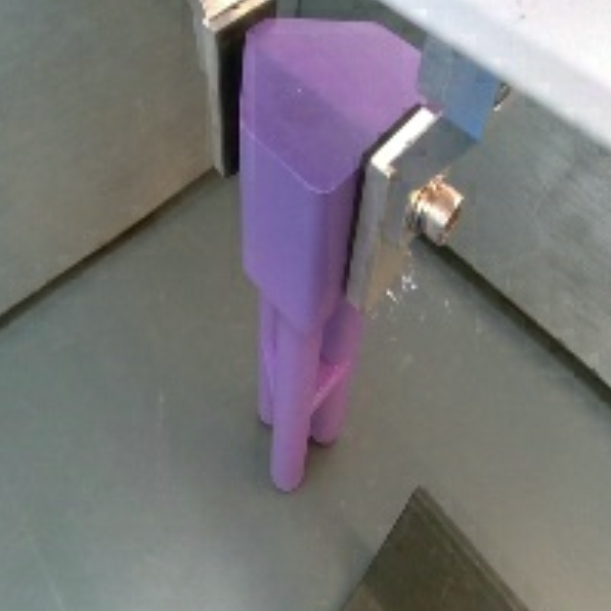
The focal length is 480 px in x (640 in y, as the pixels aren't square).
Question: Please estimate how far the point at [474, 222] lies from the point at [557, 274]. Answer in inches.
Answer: Roughly 1.9 in in a straight line.

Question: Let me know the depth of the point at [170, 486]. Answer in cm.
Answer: The point at [170, 486] sits about 22.5 cm away.

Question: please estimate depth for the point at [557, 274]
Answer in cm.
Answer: About 26.8 cm.

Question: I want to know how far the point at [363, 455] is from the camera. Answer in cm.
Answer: Looks like 23.9 cm.

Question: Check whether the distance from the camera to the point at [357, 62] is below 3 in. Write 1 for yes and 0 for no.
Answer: 0

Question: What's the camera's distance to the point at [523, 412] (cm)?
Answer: I'd estimate 25.7 cm.

